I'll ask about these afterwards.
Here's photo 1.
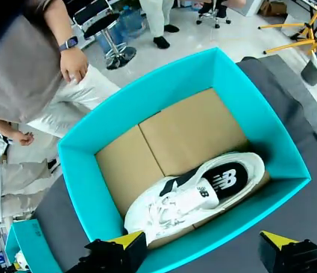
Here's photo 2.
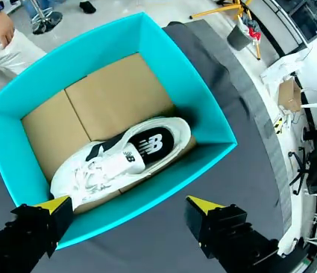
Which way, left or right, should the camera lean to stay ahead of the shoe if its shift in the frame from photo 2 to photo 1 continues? right
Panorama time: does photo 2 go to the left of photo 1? no
